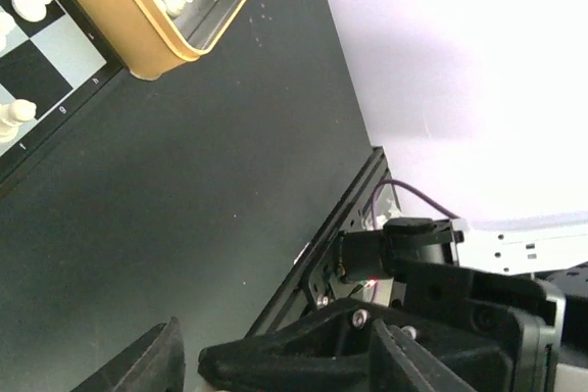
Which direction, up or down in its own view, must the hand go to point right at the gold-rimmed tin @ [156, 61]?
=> up
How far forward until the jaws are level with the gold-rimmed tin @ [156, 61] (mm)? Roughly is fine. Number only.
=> 208
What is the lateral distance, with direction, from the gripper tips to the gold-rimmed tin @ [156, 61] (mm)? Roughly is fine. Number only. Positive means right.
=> -83
